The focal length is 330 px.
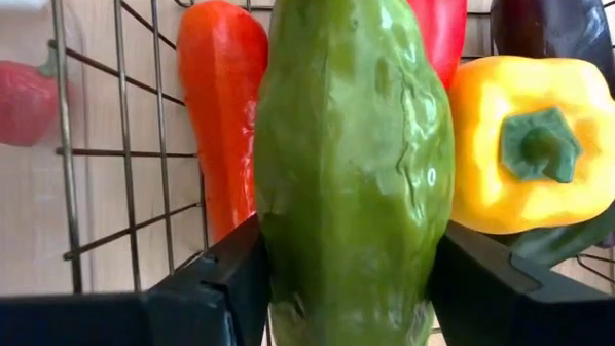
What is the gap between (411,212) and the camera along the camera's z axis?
0.073 metres

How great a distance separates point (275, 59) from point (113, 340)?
0.196 feet

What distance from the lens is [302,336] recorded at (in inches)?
3.16

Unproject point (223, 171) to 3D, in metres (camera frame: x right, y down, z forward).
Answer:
(-0.034, -0.001, 0.137)

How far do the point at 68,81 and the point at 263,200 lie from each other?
14.2 centimetres

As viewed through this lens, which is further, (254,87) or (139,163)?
(139,163)

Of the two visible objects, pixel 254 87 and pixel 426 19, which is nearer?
pixel 426 19

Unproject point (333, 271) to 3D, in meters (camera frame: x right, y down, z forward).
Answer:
(0.006, 0.022, 0.073)

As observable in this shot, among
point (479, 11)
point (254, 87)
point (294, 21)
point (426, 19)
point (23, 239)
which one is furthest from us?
point (479, 11)

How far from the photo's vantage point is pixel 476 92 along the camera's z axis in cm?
12.8

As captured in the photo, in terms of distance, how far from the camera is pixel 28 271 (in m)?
0.158

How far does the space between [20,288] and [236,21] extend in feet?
0.525

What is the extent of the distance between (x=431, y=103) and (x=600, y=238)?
14.9 centimetres

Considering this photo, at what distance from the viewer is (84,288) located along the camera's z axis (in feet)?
0.534

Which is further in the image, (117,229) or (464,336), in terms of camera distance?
(117,229)

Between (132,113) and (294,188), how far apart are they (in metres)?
0.130

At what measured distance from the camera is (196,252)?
0.172 m

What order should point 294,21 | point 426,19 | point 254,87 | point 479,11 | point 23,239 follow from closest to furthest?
1. point 294,21
2. point 426,19
3. point 254,87
4. point 23,239
5. point 479,11

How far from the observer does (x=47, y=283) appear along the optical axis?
16.0cm

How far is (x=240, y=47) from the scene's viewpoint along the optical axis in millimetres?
133

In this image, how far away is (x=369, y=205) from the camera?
7.1 centimetres

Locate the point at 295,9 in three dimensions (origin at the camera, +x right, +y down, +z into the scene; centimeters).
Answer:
(-0.2, -3.4, 7.0)

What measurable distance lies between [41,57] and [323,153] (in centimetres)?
16.6
